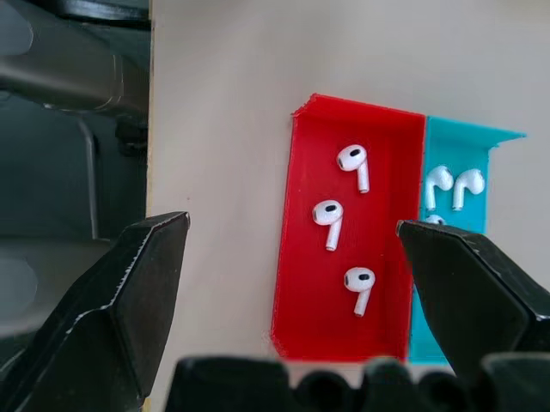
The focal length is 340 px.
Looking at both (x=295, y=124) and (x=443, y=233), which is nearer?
(x=443, y=233)

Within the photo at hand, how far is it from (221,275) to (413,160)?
138 mm

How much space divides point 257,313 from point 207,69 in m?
0.155

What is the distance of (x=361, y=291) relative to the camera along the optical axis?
0.701ft

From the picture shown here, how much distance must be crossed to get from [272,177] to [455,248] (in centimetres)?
14.9

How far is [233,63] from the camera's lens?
0.704 ft

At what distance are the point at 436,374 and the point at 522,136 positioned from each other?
0.738ft

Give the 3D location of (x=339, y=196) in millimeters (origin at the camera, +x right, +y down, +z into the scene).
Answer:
(45, -5, 220)

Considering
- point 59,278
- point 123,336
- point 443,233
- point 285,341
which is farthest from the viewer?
point 59,278

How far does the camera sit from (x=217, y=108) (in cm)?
21.2

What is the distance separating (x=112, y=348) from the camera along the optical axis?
0.198 feet

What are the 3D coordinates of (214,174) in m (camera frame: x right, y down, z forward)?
(-0.034, -0.019, 0.210)

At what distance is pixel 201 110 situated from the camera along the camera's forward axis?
0.689ft

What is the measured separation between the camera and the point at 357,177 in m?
0.222

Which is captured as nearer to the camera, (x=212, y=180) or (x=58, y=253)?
(x=212, y=180)

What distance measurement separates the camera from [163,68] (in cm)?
20.7

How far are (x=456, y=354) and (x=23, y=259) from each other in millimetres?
350

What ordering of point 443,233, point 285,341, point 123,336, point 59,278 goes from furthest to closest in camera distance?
point 59,278 → point 285,341 → point 443,233 → point 123,336

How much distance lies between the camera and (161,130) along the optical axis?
0.205 meters

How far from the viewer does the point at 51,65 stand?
1.091 ft

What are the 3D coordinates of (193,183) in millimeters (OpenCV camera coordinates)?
(-47, -13, 207)

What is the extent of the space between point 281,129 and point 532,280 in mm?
172

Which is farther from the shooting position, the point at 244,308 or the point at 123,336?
the point at 244,308
